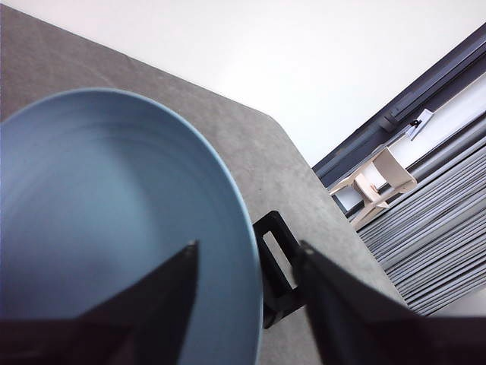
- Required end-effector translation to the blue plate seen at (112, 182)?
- Estimate: 0.077 m left, 0.004 m up and 0.074 m forward.
